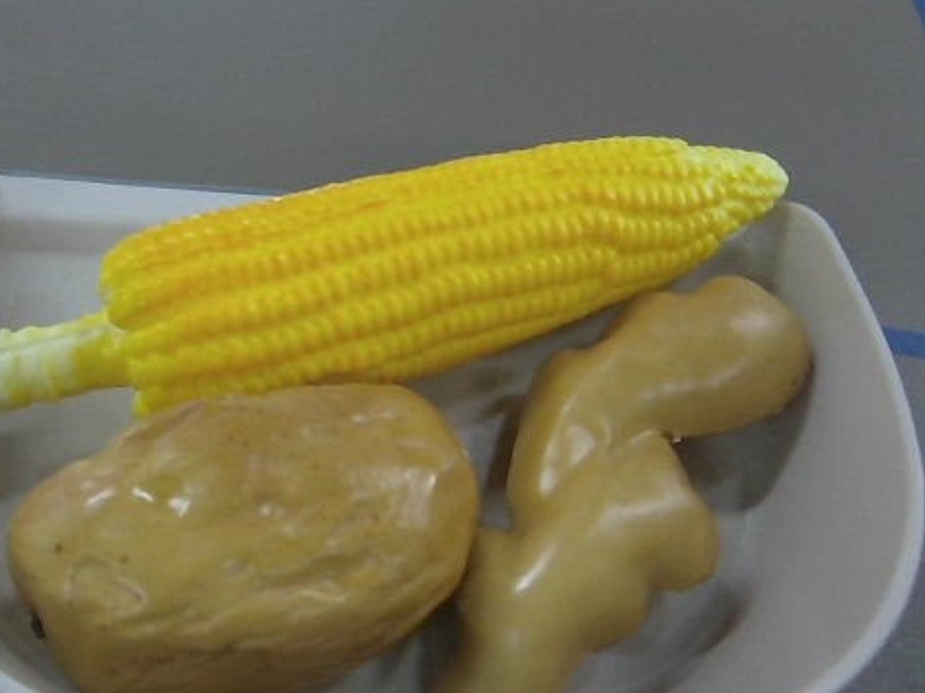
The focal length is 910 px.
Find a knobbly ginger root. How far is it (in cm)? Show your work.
Pixel: (610, 528)
Endpoints: (508, 476), (712, 572)
Size in the image = sqrt((712 - 508)^2 + (572 - 476)^2) = 225 px
Real size ≈ 4.6 cm
Depth = focal length * real size / size in the image = 910 * 4.6 / 225 = 18.6 cm
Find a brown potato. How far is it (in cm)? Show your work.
Pixel: (248, 544)
Endpoints: (19, 585), (478, 507)
Size in the image = sqrt((478 - 19)^2 + (585 - 507)^2) = 466 px
Real size ≈ 8.3 cm
Depth = focal length * real size / size in the image = 910 * 8.3 / 466 = 16.2 cm
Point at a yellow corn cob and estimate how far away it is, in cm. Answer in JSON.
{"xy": [407, 275], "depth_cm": 19.3}
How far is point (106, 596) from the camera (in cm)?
14.6
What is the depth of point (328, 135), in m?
0.31
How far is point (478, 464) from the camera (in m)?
0.23
